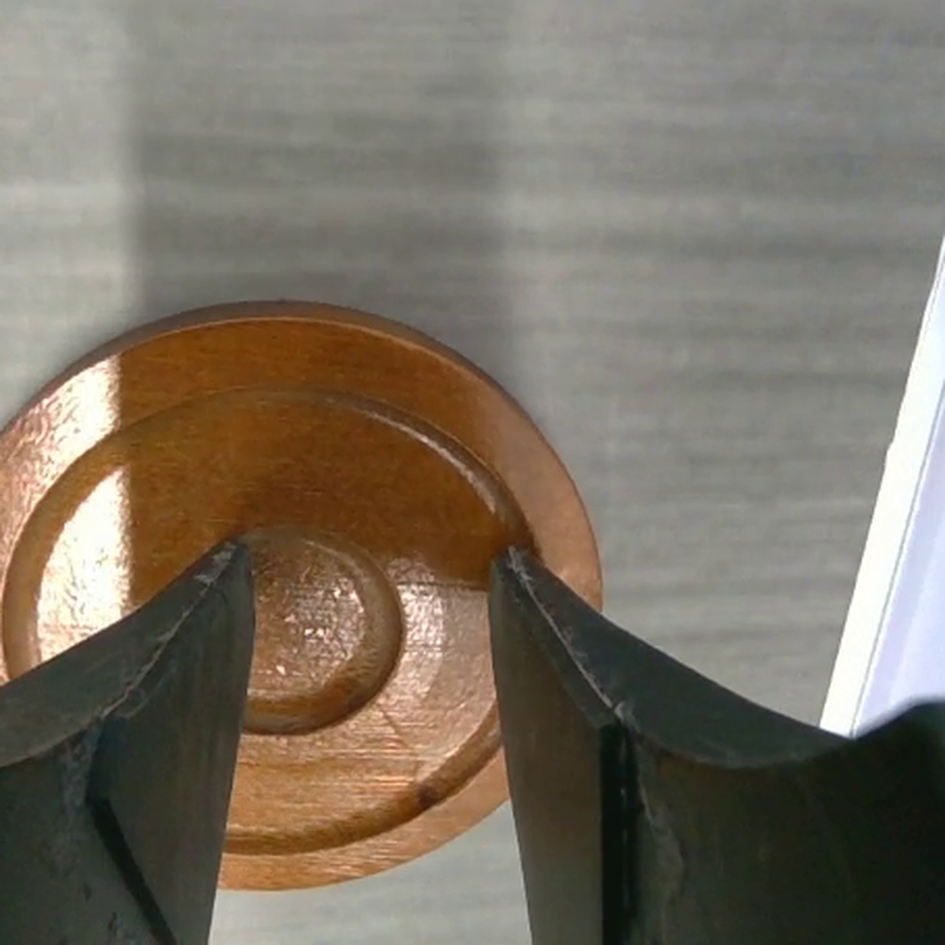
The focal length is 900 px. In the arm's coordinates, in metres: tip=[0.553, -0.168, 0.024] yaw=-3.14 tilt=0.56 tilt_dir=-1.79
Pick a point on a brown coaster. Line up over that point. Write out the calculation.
Brown coaster: at (289, 426)
Going straight down, the gripper lands at: (367, 566)
Gap right in the image ≈ -0.012 m
Gap up in the image ≈ 0.025 m
Image right, in the arm's axes = (cos(yaw), sin(yaw)) = (cos(-3.14), sin(-3.14)) = (-1.000, -0.002)
Image up, in the arm's axes = (-sin(yaw), cos(yaw)) = (0.002, -1.000)
Move = gap right · image right + gap up · image up = -0.012 · (-1.000, -0.002) + 0.025 · (0.002, -1.000) = (0.012, -0.025) m
Goal = tip + move = (0.553, -0.168) + (0.012, -0.025) = (0.565, -0.193) m
Distance to move = √(0.012² + (-0.025)²) = 0.028 m
Lined up already (within 0.02 m)? 0.028 ≥ 0.02, so no
